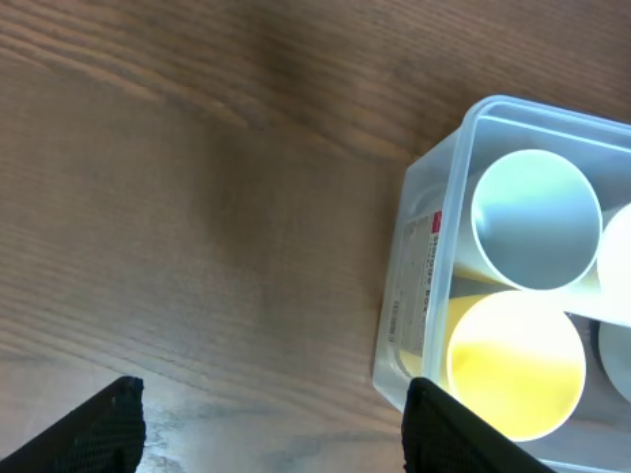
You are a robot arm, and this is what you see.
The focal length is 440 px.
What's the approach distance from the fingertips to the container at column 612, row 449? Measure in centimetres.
15.3
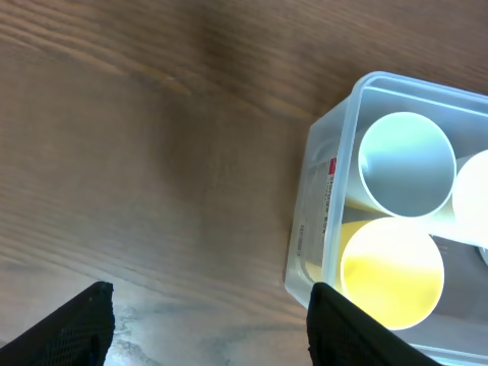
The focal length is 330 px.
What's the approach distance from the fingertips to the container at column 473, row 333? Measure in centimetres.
15.4
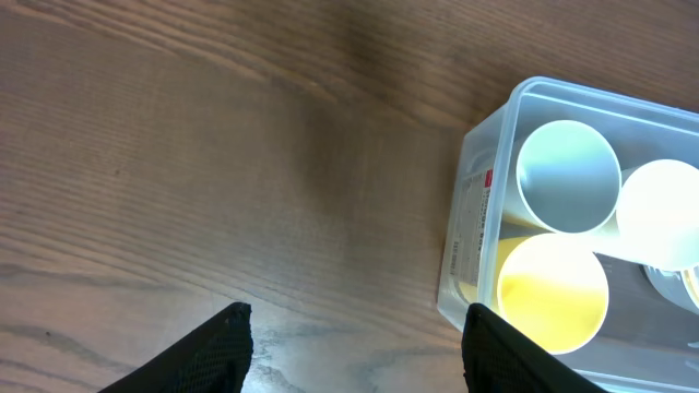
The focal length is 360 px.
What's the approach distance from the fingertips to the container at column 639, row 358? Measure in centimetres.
15.4
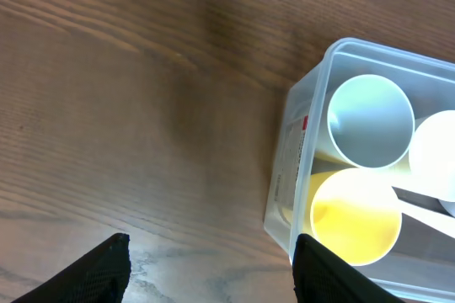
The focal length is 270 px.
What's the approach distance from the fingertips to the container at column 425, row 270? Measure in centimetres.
15.0
